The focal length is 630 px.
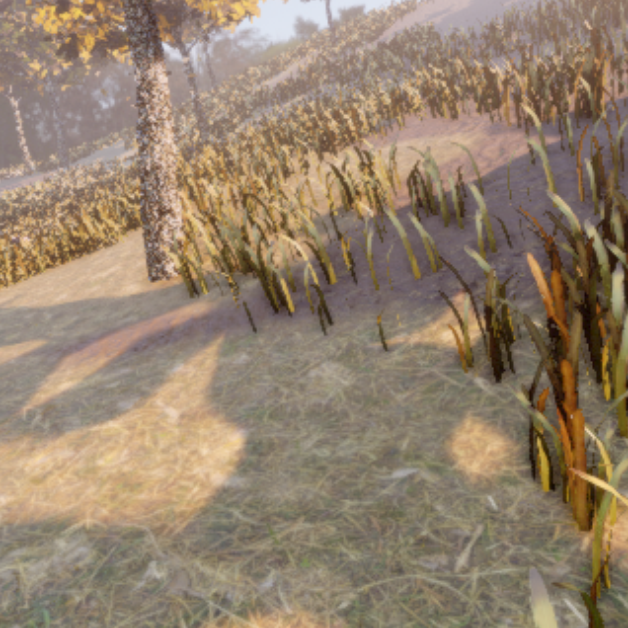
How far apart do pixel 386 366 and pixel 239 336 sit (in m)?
2.51

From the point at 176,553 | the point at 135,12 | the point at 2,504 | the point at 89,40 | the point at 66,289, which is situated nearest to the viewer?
the point at 176,553

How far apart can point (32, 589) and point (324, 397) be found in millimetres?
3256

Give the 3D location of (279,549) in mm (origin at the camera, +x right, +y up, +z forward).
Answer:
(-254, -1611, 4257)

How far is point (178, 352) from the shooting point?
8.56 meters

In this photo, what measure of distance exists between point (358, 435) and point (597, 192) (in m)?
5.15

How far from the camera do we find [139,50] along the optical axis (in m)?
11.5

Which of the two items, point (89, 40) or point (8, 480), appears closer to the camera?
point (8, 480)

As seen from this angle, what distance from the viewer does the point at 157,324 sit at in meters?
9.95

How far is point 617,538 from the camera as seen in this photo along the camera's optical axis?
13.0 ft

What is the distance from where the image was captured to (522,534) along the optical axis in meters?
4.10

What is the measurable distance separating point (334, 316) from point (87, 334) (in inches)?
184

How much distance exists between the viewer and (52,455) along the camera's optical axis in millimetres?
6165

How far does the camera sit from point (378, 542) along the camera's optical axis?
4212mm

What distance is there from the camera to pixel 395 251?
31.3 ft

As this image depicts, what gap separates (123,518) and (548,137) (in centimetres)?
1101

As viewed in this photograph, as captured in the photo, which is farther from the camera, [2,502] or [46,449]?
[46,449]

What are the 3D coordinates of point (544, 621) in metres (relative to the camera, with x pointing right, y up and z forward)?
(0.76, -1.04, 2.20)

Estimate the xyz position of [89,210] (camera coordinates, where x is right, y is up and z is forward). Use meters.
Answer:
(-9.71, 4.41, 26.35)

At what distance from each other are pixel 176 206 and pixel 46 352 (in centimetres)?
398

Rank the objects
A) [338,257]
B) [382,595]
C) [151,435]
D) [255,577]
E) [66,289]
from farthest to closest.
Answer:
[66,289], [338,257], [151,435], [255,577], [382,595]

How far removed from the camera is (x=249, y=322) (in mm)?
8925

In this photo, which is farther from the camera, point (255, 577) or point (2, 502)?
point (2, 502)
